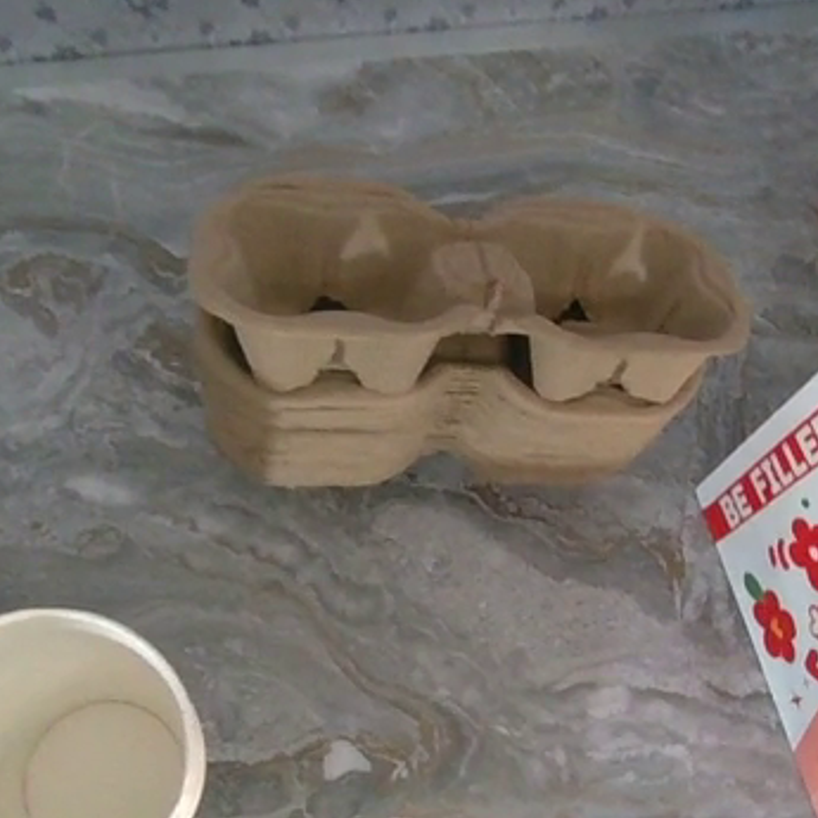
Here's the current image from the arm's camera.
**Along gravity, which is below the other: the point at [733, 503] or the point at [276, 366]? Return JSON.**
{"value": "point at [733, 503]"}

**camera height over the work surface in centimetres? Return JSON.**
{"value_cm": 45.5}

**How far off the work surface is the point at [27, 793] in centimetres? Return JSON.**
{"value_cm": 5.4}

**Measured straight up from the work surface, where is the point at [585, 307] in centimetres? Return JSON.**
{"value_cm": 10.9}

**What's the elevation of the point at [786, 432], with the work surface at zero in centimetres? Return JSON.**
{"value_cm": 10.1}

